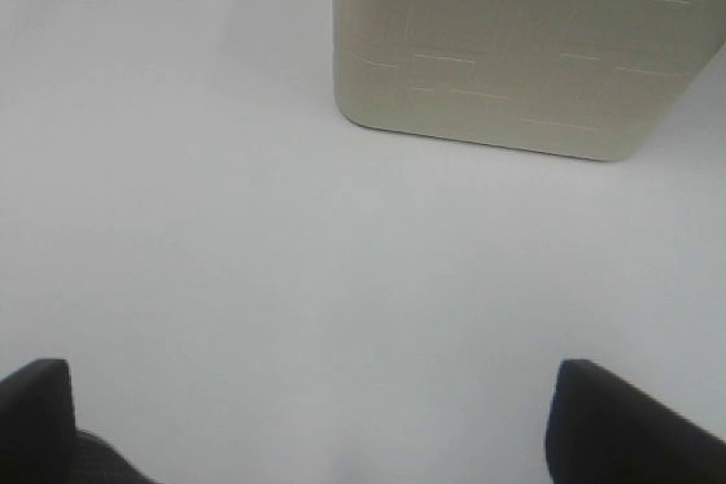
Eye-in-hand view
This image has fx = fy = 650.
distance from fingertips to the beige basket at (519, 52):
0.24 m.
